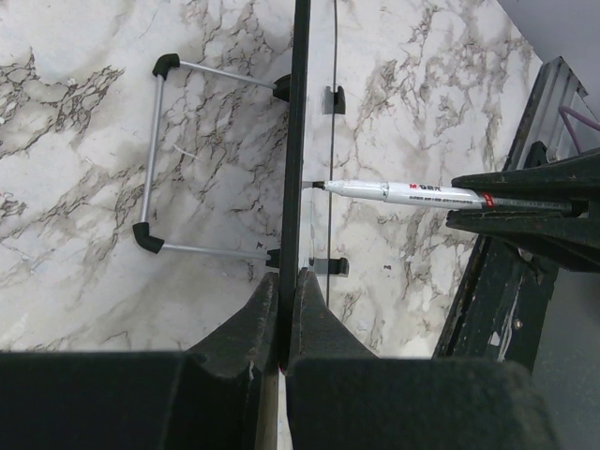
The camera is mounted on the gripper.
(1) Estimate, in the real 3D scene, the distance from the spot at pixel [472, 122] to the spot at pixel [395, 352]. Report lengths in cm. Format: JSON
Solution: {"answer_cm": 32.3}
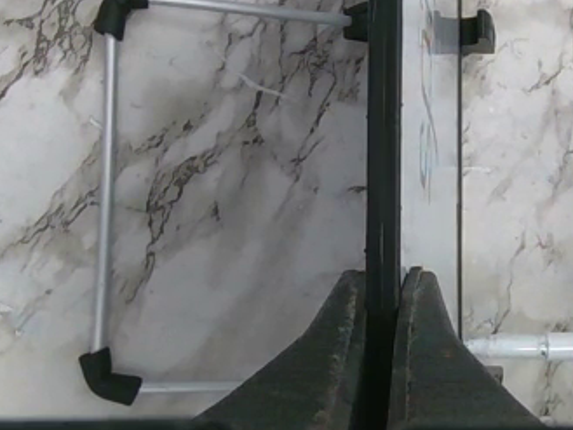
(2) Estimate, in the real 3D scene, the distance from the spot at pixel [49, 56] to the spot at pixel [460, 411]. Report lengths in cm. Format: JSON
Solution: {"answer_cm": 25.8}
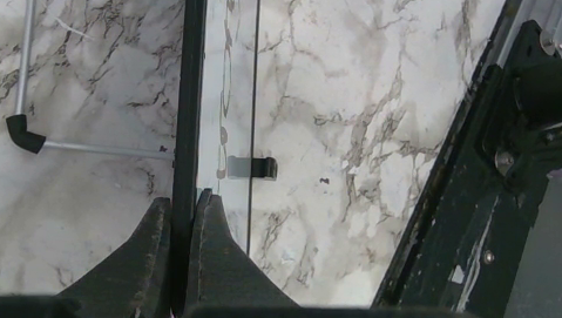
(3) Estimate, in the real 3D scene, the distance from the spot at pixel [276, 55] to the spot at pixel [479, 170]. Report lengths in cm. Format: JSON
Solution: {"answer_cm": 24.9}
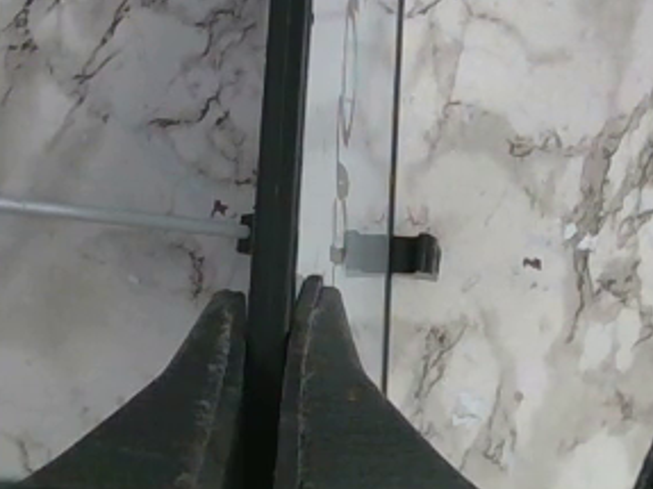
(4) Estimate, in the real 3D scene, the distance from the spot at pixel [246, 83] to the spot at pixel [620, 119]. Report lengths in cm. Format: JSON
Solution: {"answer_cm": 18.4}
